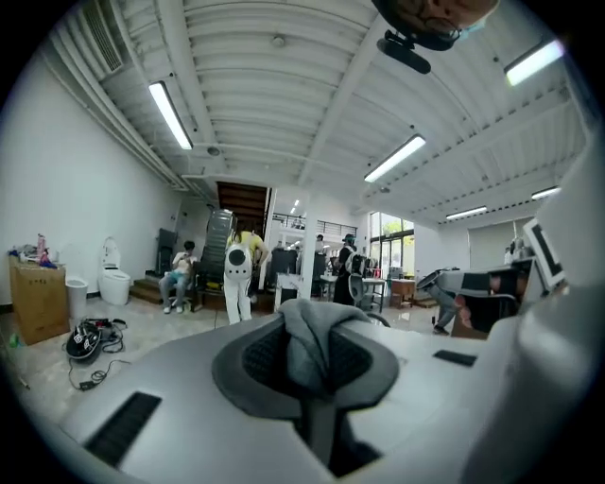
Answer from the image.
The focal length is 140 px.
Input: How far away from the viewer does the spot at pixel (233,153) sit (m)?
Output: Estimated at 2.35 m.
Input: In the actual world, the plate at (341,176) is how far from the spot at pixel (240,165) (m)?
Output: This image doesn't seem to have a plate in it.
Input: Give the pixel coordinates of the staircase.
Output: (245,198)
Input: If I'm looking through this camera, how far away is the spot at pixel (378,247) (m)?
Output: Close to 5.54 m.
